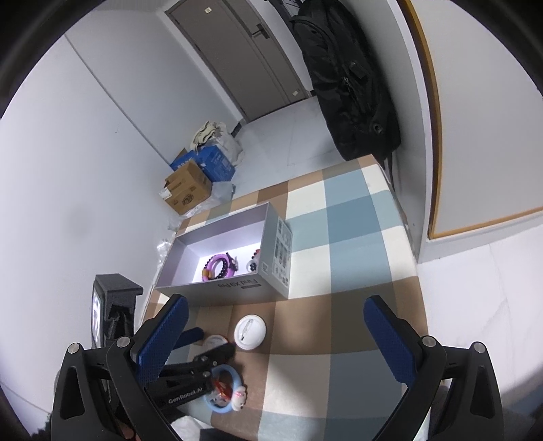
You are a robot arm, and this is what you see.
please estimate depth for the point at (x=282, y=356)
Estimated at 185 millimeters.

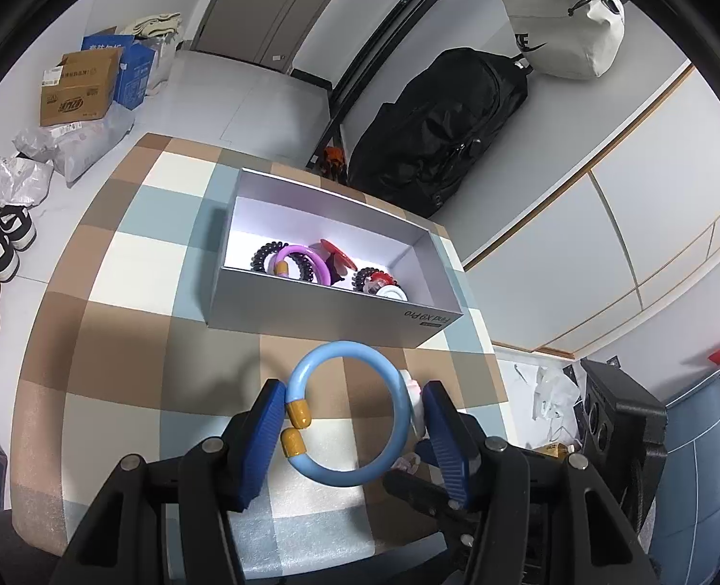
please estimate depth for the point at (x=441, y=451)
Estimated at 84 millimeters.

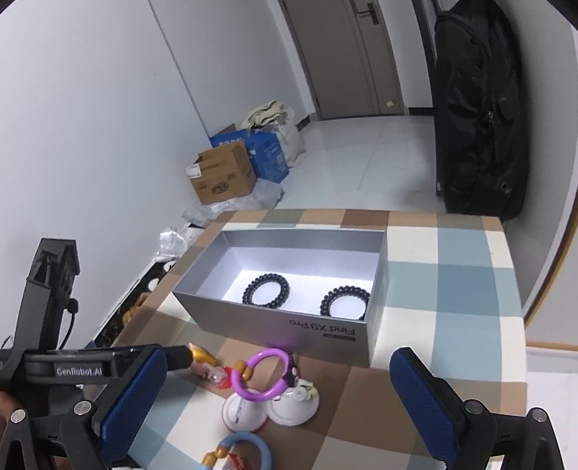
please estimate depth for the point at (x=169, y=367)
Estimated at 168 millimeters.

